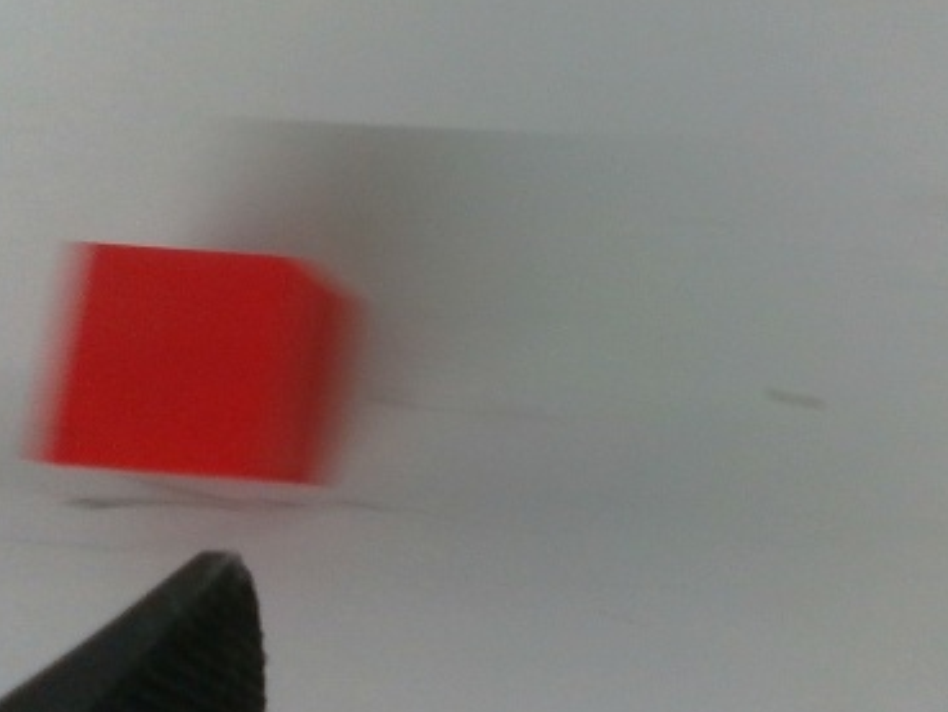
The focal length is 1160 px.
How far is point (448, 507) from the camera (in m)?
0.30
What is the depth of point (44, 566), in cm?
30.2
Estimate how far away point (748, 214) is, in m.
0.30
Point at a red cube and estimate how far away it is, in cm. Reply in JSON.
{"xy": [201, 368], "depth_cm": 24.0}
